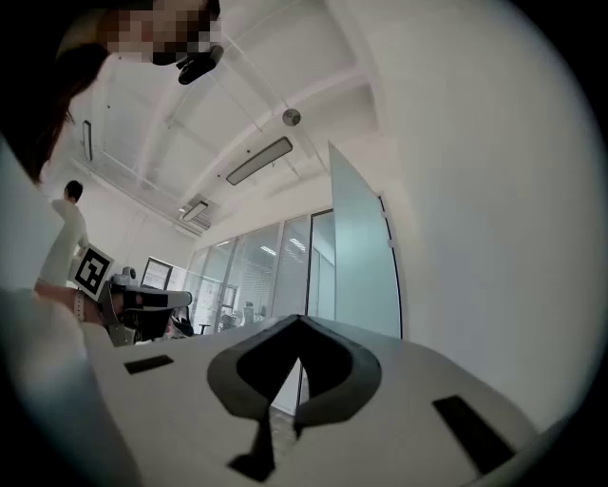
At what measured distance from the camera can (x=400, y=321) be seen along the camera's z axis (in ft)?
3.097

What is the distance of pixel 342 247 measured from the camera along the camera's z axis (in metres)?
0.620

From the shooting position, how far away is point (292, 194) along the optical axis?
2.361m

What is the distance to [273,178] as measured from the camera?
9.843 ft

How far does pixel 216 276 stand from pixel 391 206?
3159 millimetres

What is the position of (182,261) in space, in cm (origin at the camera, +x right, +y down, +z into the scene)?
(-378.5, 53.5, 371.6)

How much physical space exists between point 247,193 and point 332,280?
3060 millimetres

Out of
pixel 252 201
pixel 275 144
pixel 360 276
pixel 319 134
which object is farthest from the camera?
pixel 252 201

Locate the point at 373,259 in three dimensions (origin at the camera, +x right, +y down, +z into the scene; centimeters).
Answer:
(45.3, 9.7, 86.6)

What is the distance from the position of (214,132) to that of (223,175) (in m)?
1.112

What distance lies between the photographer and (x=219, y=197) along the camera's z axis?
363.5 centimetres

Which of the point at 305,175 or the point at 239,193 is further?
the point at 239,193

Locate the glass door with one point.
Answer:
[361, 258]

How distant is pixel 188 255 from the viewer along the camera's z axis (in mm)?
3898

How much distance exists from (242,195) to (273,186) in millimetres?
1177

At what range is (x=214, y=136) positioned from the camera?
6.692 ft

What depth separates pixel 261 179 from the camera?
311.0cm

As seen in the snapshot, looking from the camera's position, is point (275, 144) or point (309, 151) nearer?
point (275, 144)
